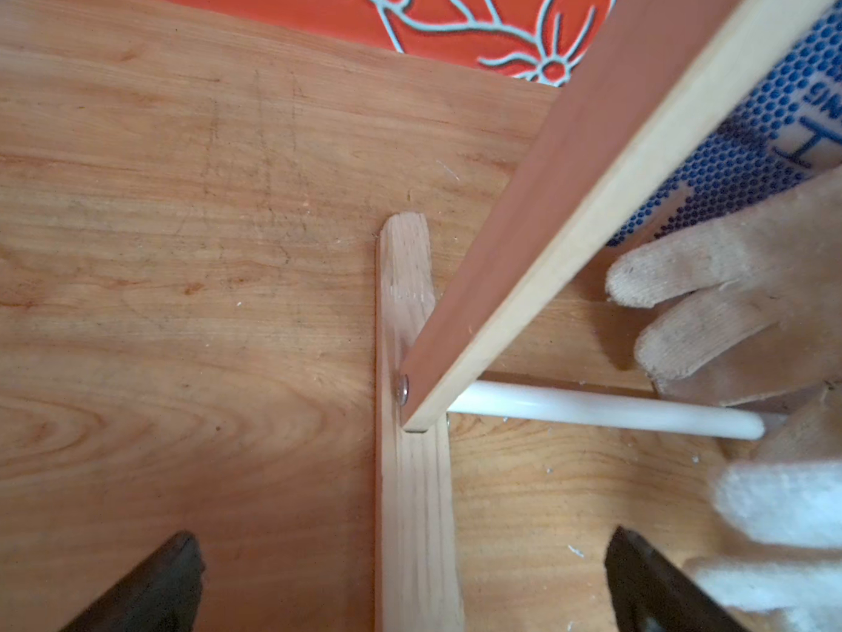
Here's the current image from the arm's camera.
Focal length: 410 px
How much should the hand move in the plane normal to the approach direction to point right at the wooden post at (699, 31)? 4.1 cm to the right and 9.6 cm up
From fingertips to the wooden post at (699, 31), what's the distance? 10.5 cm
